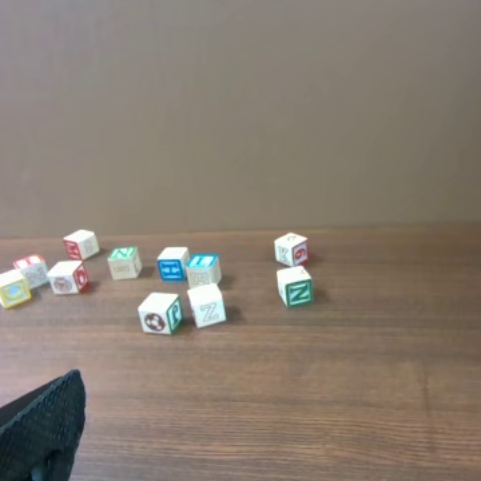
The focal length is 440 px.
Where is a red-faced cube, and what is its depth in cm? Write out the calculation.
Position in the image: (67, 274)
Edge pixels: (66, 260), (70, 292)
Size in the image = sqrt((70 - 66)^2 + (292 - 260)^2) = 32 px
Physical size: about 3.8 cm
Distance from the camera = focal length * physical size / size in the image = 440 * 3.8 / 32 = 52.2 cm
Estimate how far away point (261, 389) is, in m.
0.35
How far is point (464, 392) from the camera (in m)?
0.33
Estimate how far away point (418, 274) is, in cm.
49.6
